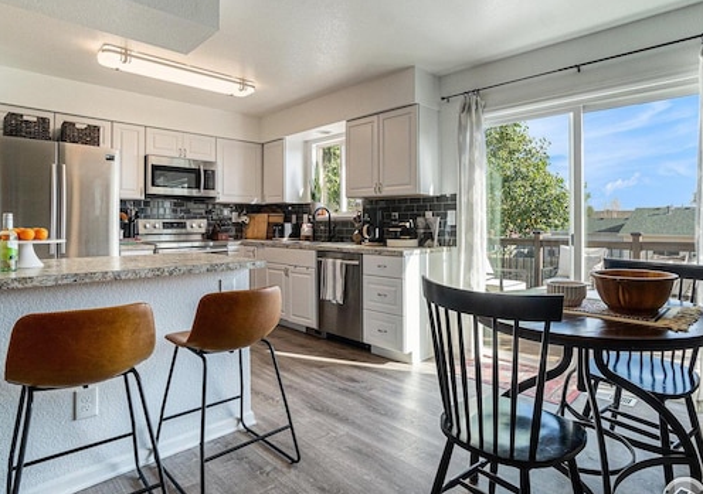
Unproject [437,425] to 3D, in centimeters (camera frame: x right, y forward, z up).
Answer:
(48, 236, -100)

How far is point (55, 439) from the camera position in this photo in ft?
6.07

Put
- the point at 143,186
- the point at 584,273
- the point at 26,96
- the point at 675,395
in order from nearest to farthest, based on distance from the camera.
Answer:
the point at 675,395, the point at 584,273, the point at 26,96, the point at 143,186

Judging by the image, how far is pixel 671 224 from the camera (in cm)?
264

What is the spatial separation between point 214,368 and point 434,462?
47.9 inches

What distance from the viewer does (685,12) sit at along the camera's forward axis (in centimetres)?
248

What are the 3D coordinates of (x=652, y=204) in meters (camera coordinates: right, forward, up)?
(2.02, 2.71, 0.28)

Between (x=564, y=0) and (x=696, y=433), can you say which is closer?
(x=696, y=433)

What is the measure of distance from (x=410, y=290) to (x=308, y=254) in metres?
1.21

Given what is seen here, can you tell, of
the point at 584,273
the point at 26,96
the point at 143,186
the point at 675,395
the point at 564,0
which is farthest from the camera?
the point at 143,186

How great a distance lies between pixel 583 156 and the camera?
120 inches

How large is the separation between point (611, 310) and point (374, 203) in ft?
9.98

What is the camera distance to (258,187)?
5588 mm

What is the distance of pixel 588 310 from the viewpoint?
5.31 feet

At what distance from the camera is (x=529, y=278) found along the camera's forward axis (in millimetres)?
3415

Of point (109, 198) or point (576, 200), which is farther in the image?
point (109, 198)

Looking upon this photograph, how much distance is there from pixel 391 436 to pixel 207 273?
4.23ft

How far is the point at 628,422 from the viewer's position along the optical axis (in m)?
2.32

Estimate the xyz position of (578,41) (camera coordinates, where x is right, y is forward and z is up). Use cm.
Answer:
(164, 296, 148)

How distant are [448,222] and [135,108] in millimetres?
3406

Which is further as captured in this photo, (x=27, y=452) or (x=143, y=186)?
(x=143, y=186)

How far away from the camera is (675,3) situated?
2.45 meters

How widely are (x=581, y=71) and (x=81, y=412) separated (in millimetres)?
3572
